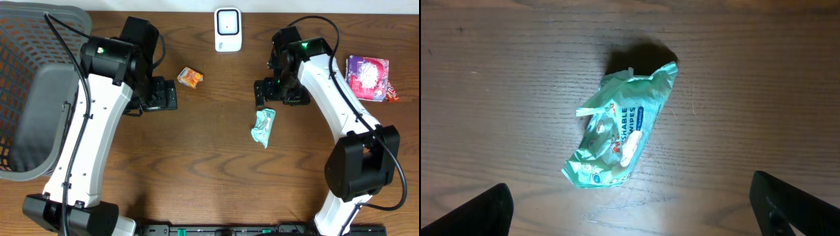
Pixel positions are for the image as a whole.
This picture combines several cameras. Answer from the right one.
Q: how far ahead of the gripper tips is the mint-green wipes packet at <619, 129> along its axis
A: 6.9 centimetres
